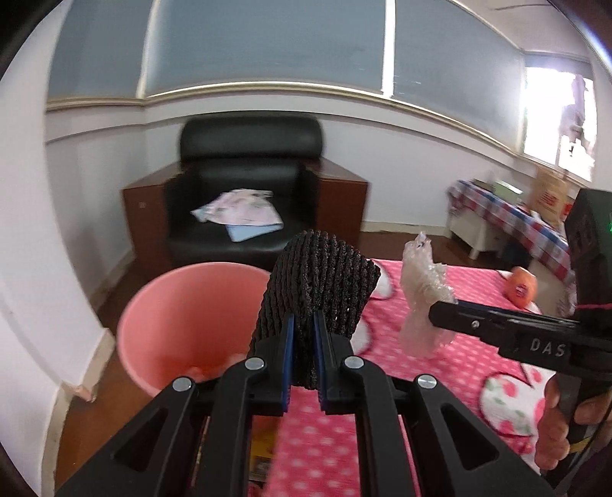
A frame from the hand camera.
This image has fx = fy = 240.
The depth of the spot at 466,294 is 0.357 metres.
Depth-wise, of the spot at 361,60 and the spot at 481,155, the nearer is the spot at 361,60.
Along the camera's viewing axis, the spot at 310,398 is 0.197 metres out.
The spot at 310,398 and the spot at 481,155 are 2.202 metres apart.
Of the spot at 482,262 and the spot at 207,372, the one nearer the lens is the spot at 207,372.
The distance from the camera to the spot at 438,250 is 1.601 metres.
